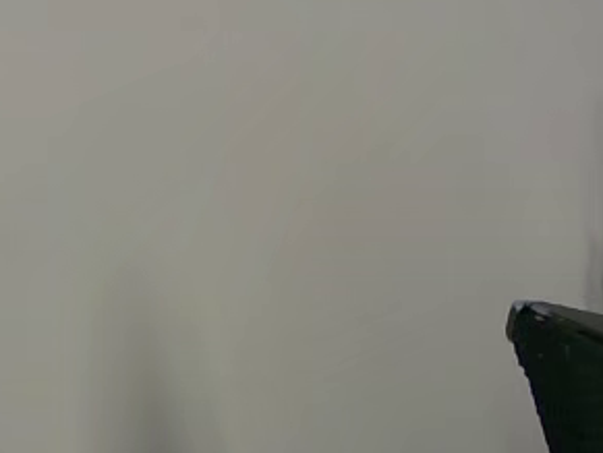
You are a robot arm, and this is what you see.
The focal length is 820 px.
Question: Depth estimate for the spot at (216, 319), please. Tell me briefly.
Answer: Looks like 182 mm.

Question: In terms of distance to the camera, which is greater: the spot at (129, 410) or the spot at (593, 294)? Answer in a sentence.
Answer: My answer is the spot at (593, 294).

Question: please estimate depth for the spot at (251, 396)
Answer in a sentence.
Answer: It's about 173 mm away.

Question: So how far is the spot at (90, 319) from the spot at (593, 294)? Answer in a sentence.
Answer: It comes to 115 mm.

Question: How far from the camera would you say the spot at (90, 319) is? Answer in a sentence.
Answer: Its depth is about 178 mm.

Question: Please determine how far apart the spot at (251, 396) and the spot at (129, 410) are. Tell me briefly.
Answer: Just about 26 mm.

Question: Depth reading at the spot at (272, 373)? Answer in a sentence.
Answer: I'd estimate 176 mm.

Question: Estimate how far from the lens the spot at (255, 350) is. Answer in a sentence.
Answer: It's about 179 mm away.

